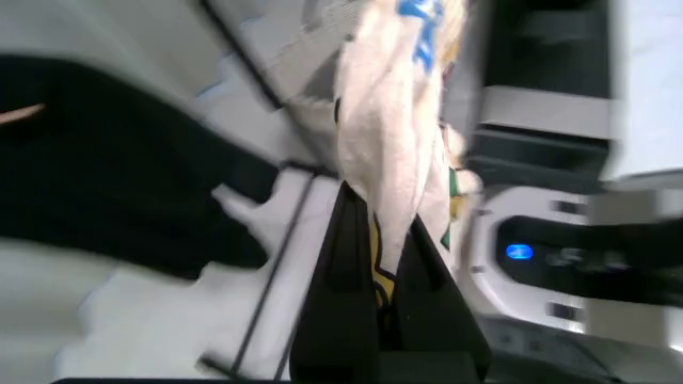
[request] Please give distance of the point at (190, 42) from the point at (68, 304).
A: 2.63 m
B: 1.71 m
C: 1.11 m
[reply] C: 1.11 m
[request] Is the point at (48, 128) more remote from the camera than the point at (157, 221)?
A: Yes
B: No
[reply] B: No
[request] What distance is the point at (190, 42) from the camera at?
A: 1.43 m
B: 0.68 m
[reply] A: 1.43 m
